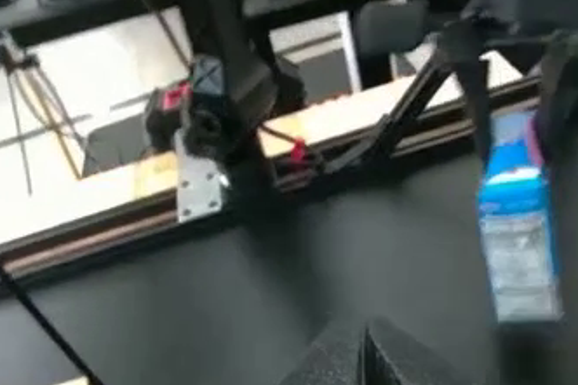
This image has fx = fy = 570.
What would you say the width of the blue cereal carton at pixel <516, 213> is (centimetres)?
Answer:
around 4.1 cm
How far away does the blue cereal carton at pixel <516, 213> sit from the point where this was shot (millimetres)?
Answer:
around 333 mm
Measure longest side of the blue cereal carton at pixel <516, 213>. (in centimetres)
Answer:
around 13.7 cm
